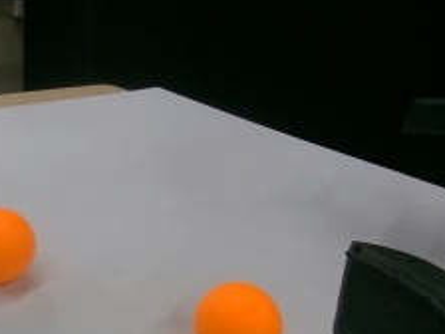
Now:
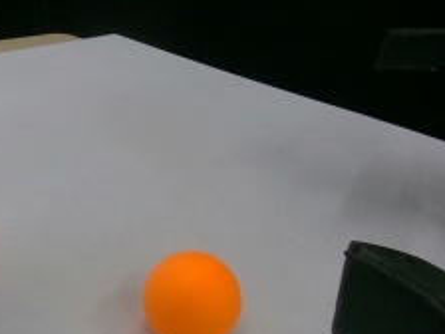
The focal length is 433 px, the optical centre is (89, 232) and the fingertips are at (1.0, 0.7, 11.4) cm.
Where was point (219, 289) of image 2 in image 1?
[263, 315]
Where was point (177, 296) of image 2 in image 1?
[227, 319]
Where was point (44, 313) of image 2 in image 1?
[104, 330]
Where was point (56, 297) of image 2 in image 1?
[114, 318]
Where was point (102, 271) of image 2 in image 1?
[154, 298]
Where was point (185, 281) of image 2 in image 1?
[233, 306]
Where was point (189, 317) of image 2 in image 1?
out of view
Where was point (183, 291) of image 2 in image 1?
[232, 314]
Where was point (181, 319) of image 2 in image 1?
out of view
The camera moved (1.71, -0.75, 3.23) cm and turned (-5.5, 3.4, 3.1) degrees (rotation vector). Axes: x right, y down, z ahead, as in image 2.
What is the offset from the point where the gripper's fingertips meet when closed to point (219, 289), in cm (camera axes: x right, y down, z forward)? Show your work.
In image 1: (263, 315)
Lens distortion: small
With the camera's turn undone = (263, 315) rotated by (5.5, -3.4, -3.1) degrees = (235, 263)
Shift in y = 263 − 289 = -26 px
Pixels from centre = 263 − 232 = 31 px
Depth = (focal length × move down − pixels from centre × move ahead) ÷ shift = (433 × (-0.75) − 31 × 3.23) ÷ (-26) = (-324.75 − 100.13) ÷ (-26) = -424.88 ÷ (-26) = 16.3 cm
Right of the camera = (x − centre x) × depth ÷ focal length = (219 − 89) × 16.3 ÷ 433 = 4.9 cm
Down from the camera = (y − centre y) × depth ÷ focal length = (289 − 232) × 16.3 ÷ 433 = 2.1 cm
Offset = (right, down, depth) − fingertips = (4.9, 2.1, 16.3) − (1.0, 0.7, 11.4) = (3.9, 1.4, 4.9) cm
Would closing now pinch that exact spot? no
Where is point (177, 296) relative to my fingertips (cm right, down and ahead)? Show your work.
In image 1: (227, 319)
Lens distortion: small
With the camera's turn undone = (227, 319) rotated by (5.5, -3.4, -3.1) degrees = (201, 269)
Shift in y = 269 − 296 = -27 px
Pixels from centre = 269 − 232 = 37 px
Depth = (focal length × move down − pixels from centre × move ahead) ÷ shift = (433 × (-0.75) − 37 × 3.23) ÷ (-27) = (-324.75 − 119.51) ÷ (-27) = -444.26 ÷ (-27) = 16.5 cm
Right of the camera = (x − centre x) × depth ÷ focal length = (177 − 89) × 16.5 ÷ 433 = 3.4 cm
Down from the camera = (y − centre y) × depth ÷ focal length = (296 − 232) × 16.5 ÷ 433 = 2.4 cm
Offset = (right, down, depth) − fingertips = (3.4, 2.4, 16.5) − (1.0, 0.7, 11.4) = (2.4, 1.7, 5.1) cm
Would closing now pinch that exact spot? no
